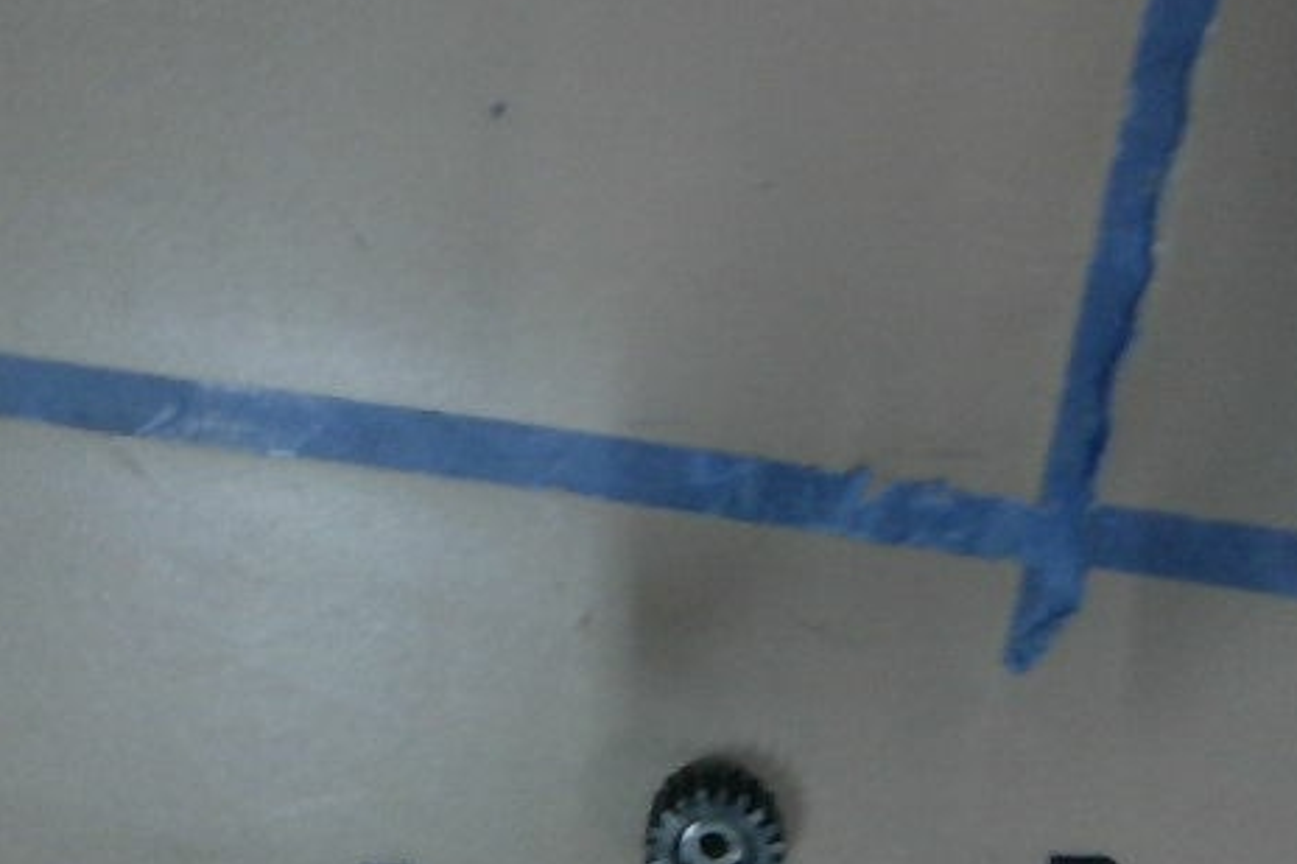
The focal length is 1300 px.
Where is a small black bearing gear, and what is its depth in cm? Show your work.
Location: (714, 817)
Endpoints: (647, 838), (784, 838)
Apparent size = 784 − 647 = 137 px
Actual size ≈ 2.1 cm
Distance from the camera = focal length × actual size ÷ apparent size = 1300 × 2.1 ÷ 137 = 19.9 cm
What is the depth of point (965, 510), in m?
0.20
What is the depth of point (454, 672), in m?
0.21
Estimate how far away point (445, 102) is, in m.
0.19
